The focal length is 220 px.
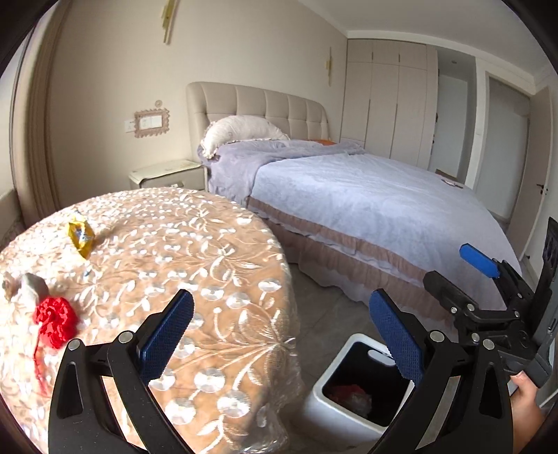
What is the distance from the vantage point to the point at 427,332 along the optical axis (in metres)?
0.07

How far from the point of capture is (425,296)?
65.2cm

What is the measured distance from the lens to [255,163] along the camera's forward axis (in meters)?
1.08

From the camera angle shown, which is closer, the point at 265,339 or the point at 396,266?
the point at 265,339

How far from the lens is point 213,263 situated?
275 mm

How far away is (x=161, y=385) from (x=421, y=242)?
2.528ft

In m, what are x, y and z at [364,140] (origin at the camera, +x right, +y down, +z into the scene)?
(1.298, -1.442, 2.923)

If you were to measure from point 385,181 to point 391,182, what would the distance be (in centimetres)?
3.5

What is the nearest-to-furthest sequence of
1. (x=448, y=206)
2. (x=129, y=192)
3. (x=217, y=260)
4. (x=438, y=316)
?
(x=217, y=260) < (x=129, y=192) < (x=438, y=316) < (x=448, y=206)

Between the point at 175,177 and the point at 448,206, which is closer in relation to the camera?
the point at 448,206

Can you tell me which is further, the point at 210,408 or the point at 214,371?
the point at 214,371

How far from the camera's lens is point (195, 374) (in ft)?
0.46

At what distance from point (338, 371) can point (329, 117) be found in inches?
122.82

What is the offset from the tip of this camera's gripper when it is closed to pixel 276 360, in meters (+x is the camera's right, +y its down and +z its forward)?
(-0.003, 0.073, 0.030)

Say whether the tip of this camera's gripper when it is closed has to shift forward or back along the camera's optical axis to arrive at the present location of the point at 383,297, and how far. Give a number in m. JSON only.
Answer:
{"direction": "back", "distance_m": 0.035}

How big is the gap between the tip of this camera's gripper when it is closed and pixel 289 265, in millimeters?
1022

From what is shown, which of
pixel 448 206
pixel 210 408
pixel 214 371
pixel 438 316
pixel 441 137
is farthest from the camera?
pixel 441 137

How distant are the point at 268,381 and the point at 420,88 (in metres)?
3.48

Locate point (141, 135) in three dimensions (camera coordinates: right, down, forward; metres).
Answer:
(-0.966, -0.684, 1.147)

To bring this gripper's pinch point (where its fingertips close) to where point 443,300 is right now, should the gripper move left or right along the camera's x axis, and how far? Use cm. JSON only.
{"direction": "right", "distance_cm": 12.0}

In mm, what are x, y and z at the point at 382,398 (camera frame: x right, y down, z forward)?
(285, 459, 417)

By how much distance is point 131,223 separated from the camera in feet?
1.17

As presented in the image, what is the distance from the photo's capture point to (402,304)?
2.409ft

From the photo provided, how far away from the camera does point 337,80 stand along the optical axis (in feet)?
8.32

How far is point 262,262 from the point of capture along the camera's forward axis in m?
0.28

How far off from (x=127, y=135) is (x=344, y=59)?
3.24 metres

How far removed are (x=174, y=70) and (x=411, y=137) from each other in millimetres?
2955
